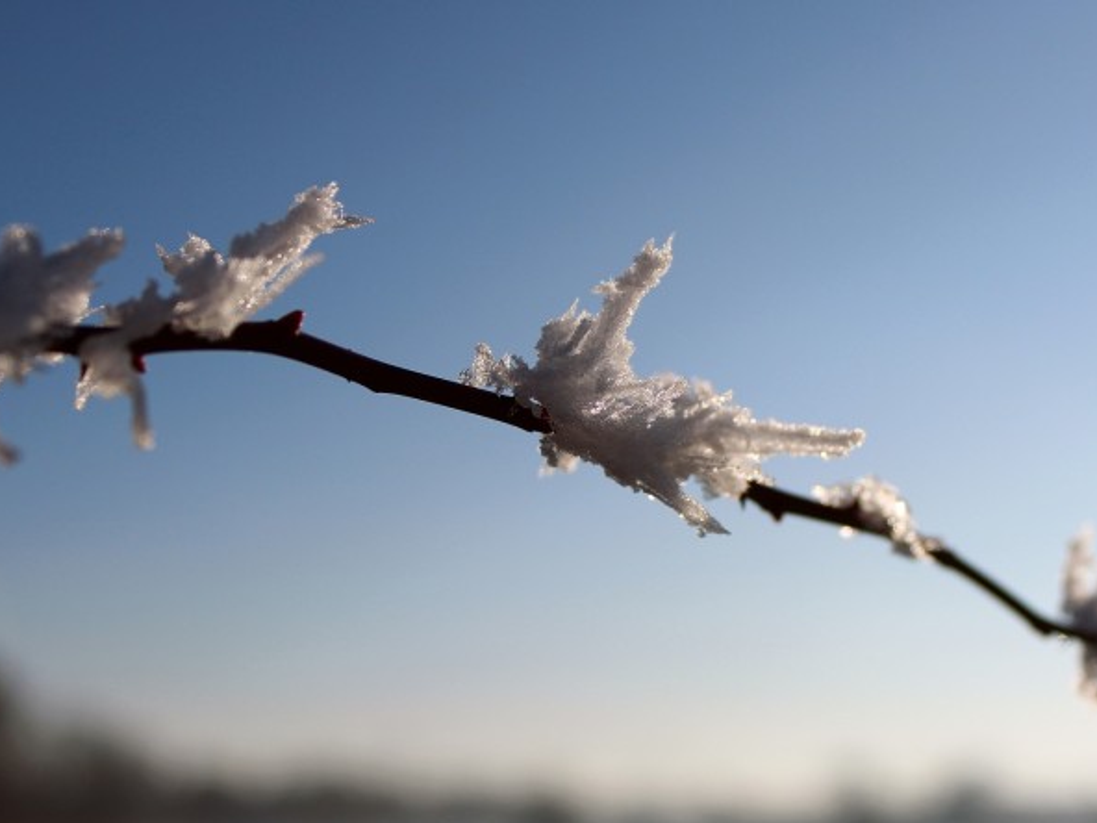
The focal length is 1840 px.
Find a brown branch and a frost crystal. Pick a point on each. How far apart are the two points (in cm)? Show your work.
Brown branch: pixel (512, 416), depth ≈ 14.4 cm
Frost crystal: pixel (642, 408), depth ≈ 15.0 cm
Offset in the image plane ≈ 1.0 cm
Depth offset = 15.0 - 14.4 = 0.6 cm
Distance = √(offset in the image plane² + depth offset²) = √(1.0² + 0.6²) = 1.2 cm
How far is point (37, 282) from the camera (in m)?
0.127
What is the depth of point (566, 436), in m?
0.151
